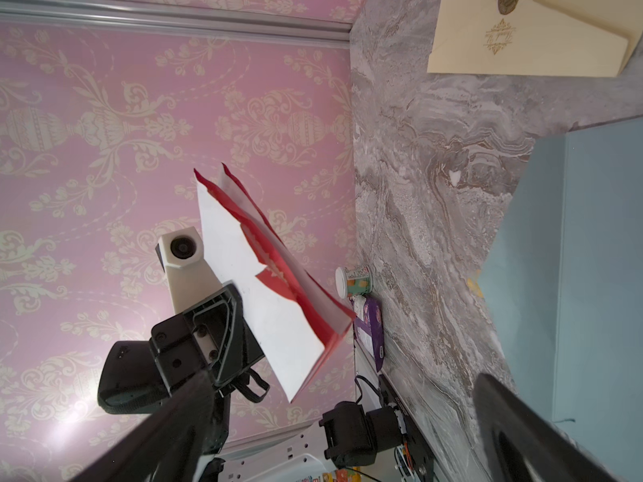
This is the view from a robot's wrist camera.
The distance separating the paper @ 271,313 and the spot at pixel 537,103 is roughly 253 mm.
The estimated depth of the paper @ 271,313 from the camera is 154 mm.
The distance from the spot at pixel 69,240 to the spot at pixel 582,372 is 881 mm.
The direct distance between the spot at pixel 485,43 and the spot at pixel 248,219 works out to 274 mm.
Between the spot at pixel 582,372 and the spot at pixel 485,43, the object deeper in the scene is the spot at pixel 485,43.
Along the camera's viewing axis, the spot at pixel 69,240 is 639 mm out.
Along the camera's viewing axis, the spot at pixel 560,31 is 180 mm out.
